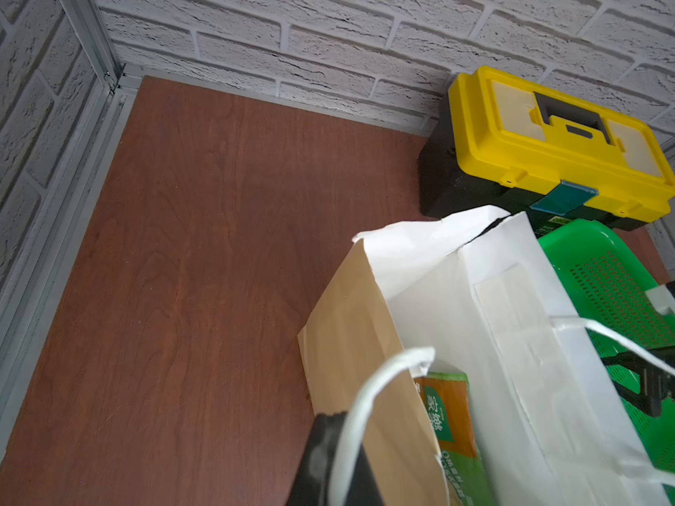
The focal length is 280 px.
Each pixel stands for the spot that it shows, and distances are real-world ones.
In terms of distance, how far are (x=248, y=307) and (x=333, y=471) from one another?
0.340 metres

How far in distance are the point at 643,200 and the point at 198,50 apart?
2.500 feet

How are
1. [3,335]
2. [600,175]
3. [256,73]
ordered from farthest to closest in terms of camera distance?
[256,73] > [600,175] > [3,335]

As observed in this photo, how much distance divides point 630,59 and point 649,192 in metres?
0.259

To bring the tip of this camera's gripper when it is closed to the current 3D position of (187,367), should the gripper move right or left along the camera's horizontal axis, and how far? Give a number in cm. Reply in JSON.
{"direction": "left", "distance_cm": 18.1}

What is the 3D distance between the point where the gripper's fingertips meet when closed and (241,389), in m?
0.296

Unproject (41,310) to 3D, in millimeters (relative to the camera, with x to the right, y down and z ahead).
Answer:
(-355, 64, 336)

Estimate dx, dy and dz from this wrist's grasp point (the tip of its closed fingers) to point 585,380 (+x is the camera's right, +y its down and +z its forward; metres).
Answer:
(0.142, 0.017, 0.067)

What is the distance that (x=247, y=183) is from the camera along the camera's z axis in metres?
0.463

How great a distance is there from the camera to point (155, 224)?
1.313 feet

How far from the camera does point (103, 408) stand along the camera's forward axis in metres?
0.306

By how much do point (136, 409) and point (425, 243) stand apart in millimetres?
352

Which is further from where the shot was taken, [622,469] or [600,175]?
[600,175]

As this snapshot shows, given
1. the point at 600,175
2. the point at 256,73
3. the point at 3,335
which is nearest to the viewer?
the point at 3,335

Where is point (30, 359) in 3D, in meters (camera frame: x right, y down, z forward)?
(-0.345, 0.112, 0.314)

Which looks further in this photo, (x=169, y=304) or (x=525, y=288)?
(x=169, y=304)

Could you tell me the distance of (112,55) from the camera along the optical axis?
1.635 feet

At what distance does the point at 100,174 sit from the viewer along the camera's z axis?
42.3cm

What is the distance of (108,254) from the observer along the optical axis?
0.371 m

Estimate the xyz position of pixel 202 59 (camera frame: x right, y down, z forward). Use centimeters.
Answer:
(-24.6, -33.0, 52.2)

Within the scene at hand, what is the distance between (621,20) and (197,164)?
71.5 cm

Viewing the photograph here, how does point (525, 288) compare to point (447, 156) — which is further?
point (447, 156)

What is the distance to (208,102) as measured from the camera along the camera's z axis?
51.0cm

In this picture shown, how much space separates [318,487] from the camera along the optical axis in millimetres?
64

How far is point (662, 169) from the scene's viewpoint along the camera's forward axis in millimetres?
438

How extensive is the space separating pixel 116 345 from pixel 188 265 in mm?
118

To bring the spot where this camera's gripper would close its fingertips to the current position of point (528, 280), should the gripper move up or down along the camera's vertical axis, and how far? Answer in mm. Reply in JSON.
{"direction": "up", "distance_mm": 35}
